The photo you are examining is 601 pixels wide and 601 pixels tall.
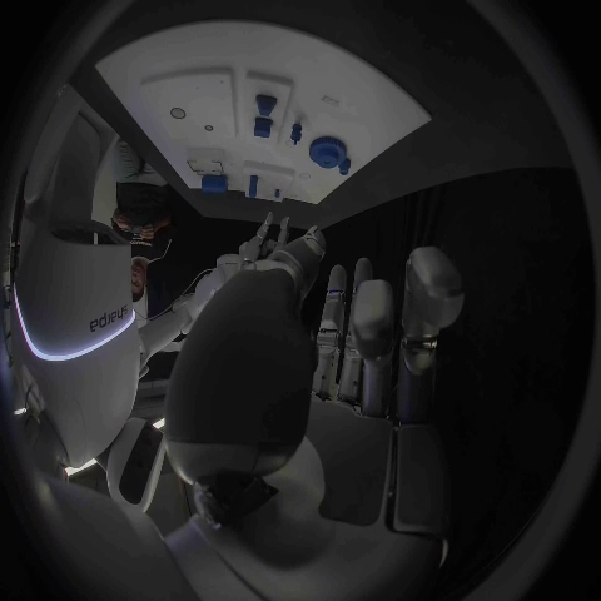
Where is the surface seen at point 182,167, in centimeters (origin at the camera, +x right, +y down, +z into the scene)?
(-26.6, -23.8, 27.3)

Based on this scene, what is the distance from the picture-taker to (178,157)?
0.772 feet

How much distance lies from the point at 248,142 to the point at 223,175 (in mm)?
152

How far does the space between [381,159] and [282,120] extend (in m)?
0.17

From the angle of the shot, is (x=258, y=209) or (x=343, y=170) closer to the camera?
(x=343, y=170)

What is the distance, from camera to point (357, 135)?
0.19 meters

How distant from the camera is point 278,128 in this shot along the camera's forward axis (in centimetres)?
18.9

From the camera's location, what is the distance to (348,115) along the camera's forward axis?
0.16 meters

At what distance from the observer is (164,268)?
3.752 feet

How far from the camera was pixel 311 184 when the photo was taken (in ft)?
1.23

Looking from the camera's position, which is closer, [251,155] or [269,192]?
[251,155]

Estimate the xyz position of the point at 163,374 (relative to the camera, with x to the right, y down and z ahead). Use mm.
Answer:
(-1227, 515, 1144)

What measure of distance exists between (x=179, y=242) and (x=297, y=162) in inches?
50.10

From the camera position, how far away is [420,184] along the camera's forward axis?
0.27 metres

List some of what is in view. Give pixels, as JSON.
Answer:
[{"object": "board", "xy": [376, 113]}]

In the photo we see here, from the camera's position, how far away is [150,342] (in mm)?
424

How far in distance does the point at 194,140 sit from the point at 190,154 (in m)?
0.03

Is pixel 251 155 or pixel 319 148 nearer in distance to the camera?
pixel 319 148
